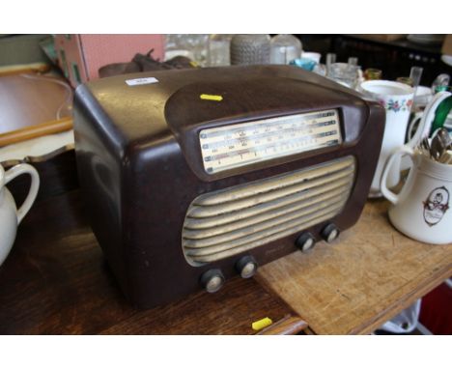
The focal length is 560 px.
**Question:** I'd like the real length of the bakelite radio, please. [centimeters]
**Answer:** 41.8 cm

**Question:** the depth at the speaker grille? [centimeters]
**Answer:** 80.6 cm

